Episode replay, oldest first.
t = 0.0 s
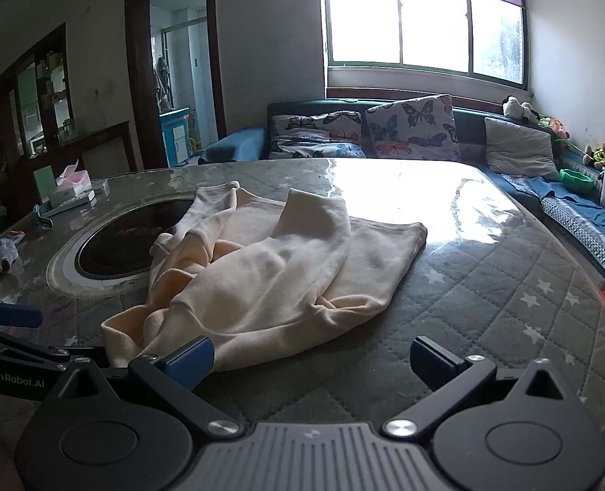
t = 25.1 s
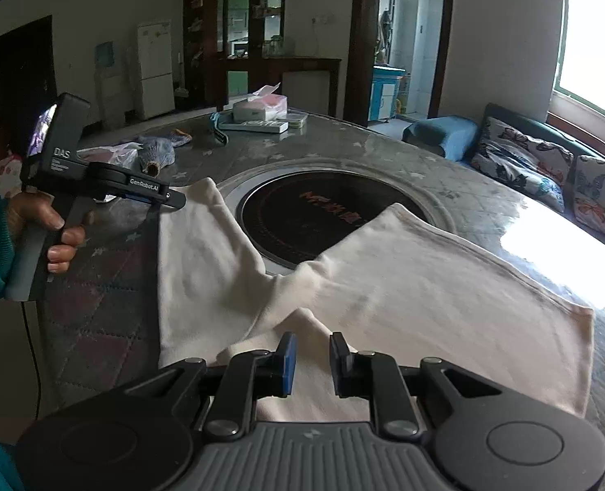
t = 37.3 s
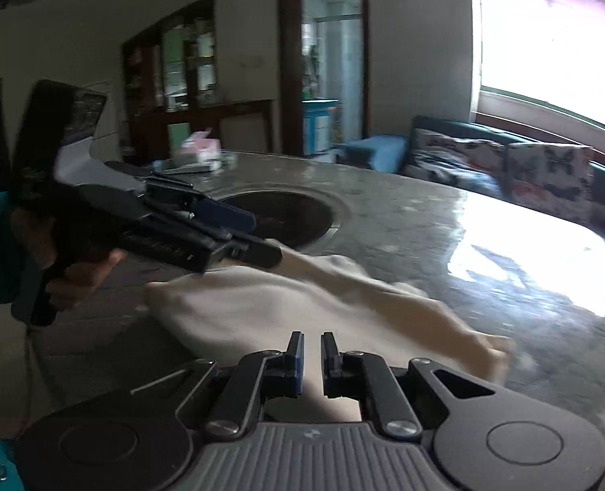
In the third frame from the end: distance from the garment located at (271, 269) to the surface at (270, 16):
2250 mm
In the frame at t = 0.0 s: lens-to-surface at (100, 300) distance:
272 mm
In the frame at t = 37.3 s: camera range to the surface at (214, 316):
221 mm
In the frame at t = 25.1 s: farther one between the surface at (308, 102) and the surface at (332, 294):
The surface at (308, 102)
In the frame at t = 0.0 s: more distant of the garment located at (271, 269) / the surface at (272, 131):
The surface at (272, 131)
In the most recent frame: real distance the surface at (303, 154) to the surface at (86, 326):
2844 mm
